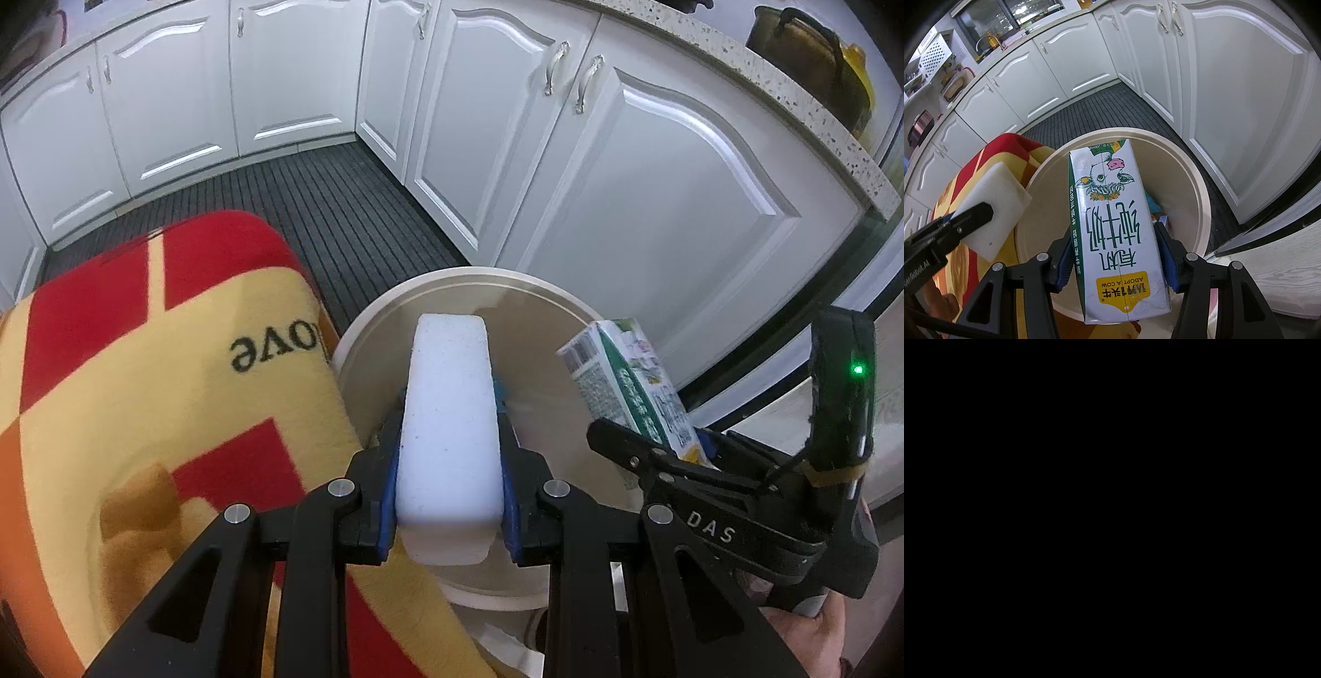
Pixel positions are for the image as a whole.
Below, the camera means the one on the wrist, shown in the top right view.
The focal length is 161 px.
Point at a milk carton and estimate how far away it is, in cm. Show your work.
Position in the image: (1112, 222)
Opposite edges: (1071, 241), (1153, 225)
Size in the image = sqrt((1153 - 1071)^2 + (241 - 225)^2) = 84 px
Real size: about 4.7 cm
Distance = focal length * real size / size in the image = 161 * 4.7 / 84 = 9.0 cm
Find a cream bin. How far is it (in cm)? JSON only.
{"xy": [1182, 174], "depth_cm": 19.2}
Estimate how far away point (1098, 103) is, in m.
1.122
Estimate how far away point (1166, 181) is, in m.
0.257
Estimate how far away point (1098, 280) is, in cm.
7.4
